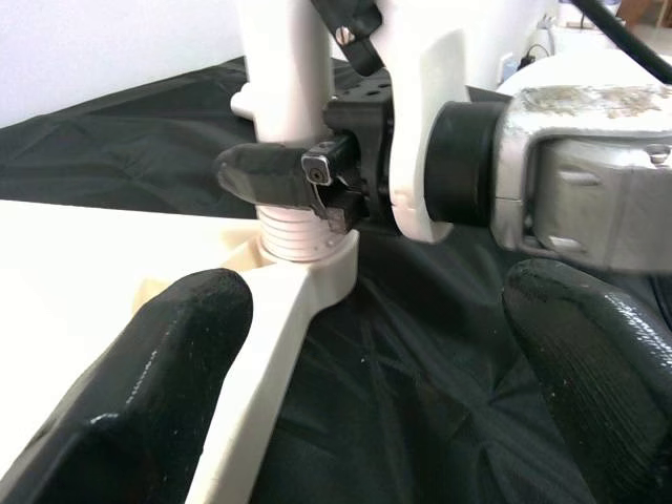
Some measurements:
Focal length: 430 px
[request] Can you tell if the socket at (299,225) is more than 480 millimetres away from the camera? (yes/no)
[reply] No.
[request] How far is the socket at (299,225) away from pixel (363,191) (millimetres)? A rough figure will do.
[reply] 55
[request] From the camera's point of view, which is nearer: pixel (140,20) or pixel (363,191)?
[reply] pixel (363,191)
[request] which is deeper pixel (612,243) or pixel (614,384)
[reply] pixel (612,243)
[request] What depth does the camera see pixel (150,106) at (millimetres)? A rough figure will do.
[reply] 467
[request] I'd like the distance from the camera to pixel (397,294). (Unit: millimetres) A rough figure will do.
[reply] 251
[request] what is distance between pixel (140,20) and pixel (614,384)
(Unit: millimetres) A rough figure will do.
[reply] 566
